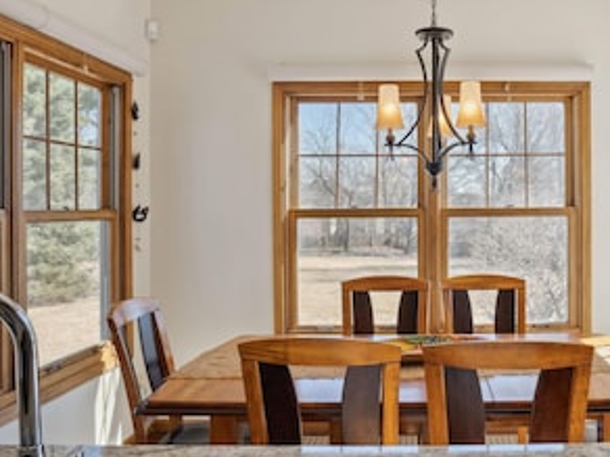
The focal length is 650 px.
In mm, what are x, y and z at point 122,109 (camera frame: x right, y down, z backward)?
(-940, -642, -3744)

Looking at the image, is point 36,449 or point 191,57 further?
point 191,57

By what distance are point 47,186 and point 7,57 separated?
601mm

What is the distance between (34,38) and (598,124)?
279 cm

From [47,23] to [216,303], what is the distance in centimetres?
172

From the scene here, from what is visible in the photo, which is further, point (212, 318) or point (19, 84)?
point (212, 318)

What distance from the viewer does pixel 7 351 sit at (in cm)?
285

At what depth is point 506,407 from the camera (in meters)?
1.86

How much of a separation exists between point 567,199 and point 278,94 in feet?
5.78

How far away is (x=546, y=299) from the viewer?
361 cm

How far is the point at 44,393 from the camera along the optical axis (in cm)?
309

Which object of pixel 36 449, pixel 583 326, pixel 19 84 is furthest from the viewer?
pixel 583 326

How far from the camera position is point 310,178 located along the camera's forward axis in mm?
3847

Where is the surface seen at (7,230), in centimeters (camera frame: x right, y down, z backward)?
(-113, 0, -285)

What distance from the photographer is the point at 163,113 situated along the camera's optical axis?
3.91 meters

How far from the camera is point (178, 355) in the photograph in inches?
155

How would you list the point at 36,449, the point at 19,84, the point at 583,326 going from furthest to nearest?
1. the point at 583,326
2. the point at 19,84
3. the point at 36,449

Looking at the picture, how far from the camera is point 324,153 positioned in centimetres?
383

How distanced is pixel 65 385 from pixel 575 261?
2639mm

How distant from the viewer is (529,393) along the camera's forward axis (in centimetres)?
194

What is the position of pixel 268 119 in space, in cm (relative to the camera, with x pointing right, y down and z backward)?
(-18, -62, -379)

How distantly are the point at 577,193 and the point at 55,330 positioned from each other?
275 cm

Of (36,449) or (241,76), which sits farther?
(241,76)
